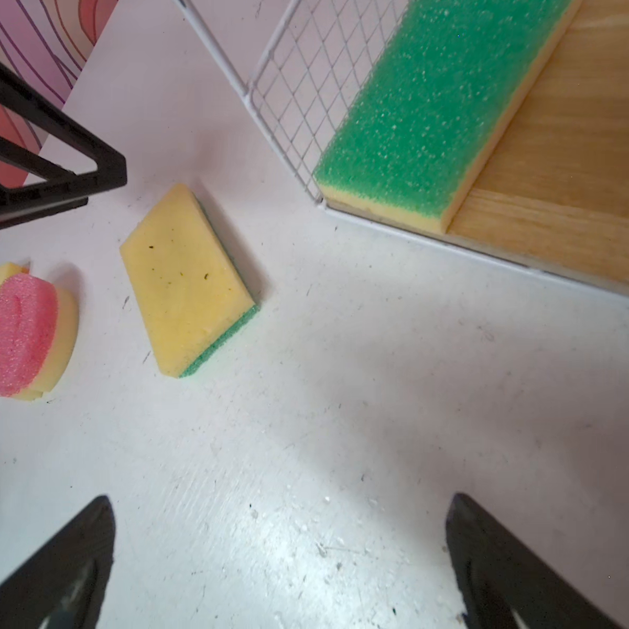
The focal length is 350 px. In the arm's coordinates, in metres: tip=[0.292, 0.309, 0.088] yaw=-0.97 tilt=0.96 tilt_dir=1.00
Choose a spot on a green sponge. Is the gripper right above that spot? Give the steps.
Green sponge: at (428, 103)
Where the gripper would land: (362, 498)
Offset right in the picture ~ 0.055 m
Offset up in the picture ~ 0.155 m
Picture right, in the arm's axes = (cos(yaw), sin(yaw)) = (cos(-0.97), sin(-0.97)) = (0.565, -0.825)
Picture up, in the arm's axes = (-sin(yaw), cos(yaw)) = (0.825, 0.565)
Move = offset right * picture right + offset up * picture up = 0.055 * (0.565, -0.825) + 0.155 * (0.825, 0.565) = (0.159, 0.042) m
Goal = tip + move = (0.292, 0.309) + (0.159, 0.042) = (0.451, 0.351) m
Length of the move = sqrt(0.159**2 + 0.042**2) = 0.164 m
Lined up (within 0.02 m)? 0.164 >= 0.02, so no
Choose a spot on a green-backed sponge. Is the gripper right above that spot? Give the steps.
Green-backed sponge: at (184, 277)
Where the gripper would land: (362, 498)
Offset right in the picture ~ -0.104 m
Offset up in the picture ~ 0.119 m
Picture right, in the arm's axes = (cos(yaw), sin(yaw)) = (cos(-0.97), sin(-0.97)) = (0.565, -0.825)
Picture up, in the arm's axes = (-sin(yaw), cos(yaw)) = (0.825, 0.565)
Move = offset right * picture right + offset up * picture up = -0.104 * (0.565, -0.825) + 0.119 * (0.825, 0.565) = (0.039, 0.153) m
Goal = tip + move = (0.292, 0.309) + (0.039, 0.153) = (0.331, 0.462) m
Length of the move = sqrt(0.039**2 + 0.153**2) = 0.158 m
Lined up (within 0.02 m)? 0.158 >= 0.02, so no
